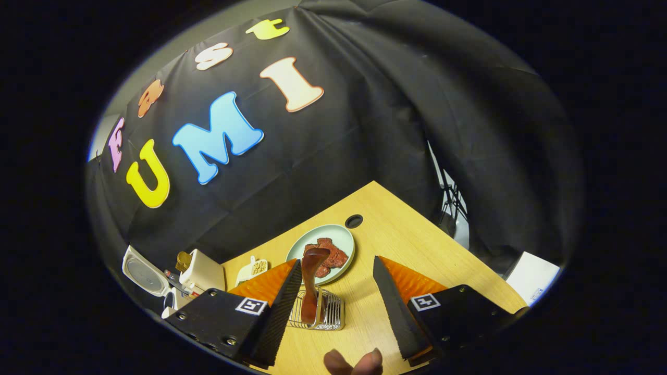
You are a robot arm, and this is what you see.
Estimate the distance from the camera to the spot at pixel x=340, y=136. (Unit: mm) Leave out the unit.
630

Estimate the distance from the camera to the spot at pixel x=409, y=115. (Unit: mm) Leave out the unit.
550

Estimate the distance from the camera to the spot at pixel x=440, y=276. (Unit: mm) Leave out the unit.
205

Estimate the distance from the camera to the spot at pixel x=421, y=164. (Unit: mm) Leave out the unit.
630

